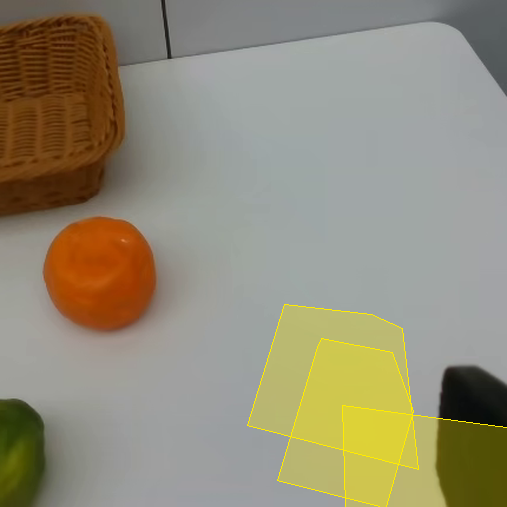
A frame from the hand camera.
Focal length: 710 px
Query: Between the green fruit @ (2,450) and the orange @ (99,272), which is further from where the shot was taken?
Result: the orange
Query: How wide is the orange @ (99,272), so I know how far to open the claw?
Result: About 7.2 centimetres.
